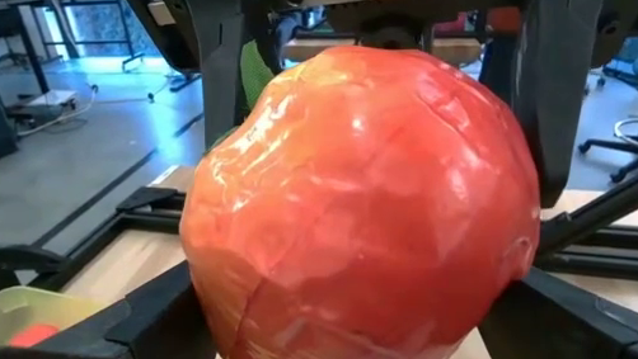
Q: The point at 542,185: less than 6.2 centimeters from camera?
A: No.
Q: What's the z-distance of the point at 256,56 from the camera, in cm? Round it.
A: Looking through the camera, the point at 256,56 is about 12 centimeters away.
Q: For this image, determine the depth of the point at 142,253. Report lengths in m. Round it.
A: The distance from the camera to the point at 142,253 is 0.50 meters.
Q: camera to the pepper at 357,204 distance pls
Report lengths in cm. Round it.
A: Measured from the camera, the pepper at 357,204 is 6 centimeters away.
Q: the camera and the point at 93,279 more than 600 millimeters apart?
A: No.
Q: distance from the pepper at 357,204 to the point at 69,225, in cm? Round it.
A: The pepper at 357,204 and the point at 69,225 are 247 centimeters apart.
